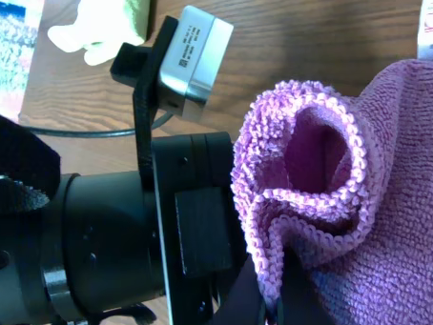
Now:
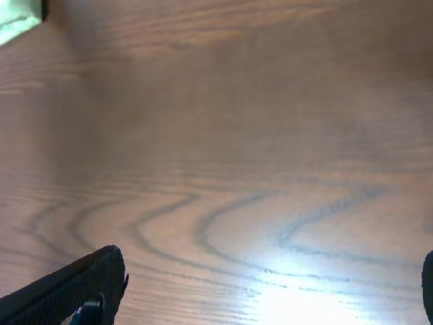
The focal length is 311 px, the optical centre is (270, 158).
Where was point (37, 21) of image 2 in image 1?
[143, 40]
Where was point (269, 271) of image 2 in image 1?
out of view
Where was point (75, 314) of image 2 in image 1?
on the gripper
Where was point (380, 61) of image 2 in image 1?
out of view
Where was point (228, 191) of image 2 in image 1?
out of view
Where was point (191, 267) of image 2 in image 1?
out of view
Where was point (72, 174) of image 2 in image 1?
hidden
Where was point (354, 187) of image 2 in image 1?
out of view
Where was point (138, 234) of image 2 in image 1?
out of view
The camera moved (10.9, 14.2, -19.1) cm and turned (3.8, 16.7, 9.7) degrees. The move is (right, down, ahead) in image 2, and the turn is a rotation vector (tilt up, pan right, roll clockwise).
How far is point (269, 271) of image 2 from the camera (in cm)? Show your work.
In image 1: out of view, so can't triangulate
Depth ≈ 30.3 cm
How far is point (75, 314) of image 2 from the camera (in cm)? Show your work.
In image 1: it moves with the camera, so can't triangulate
Depth ≈ 8.2 cm
